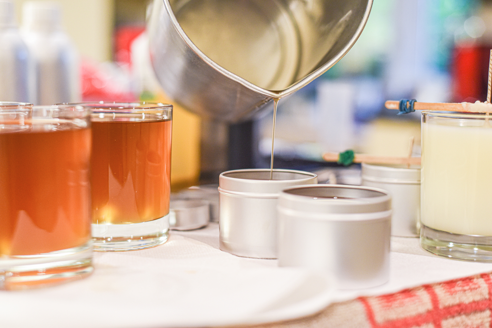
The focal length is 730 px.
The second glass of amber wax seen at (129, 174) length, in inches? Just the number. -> 3.8
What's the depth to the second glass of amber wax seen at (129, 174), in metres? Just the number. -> 0.484
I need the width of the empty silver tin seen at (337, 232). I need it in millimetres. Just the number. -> 67
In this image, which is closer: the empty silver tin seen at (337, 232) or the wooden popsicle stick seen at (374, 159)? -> empty silver tin
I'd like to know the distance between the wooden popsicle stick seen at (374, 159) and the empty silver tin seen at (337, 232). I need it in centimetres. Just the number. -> 15.0
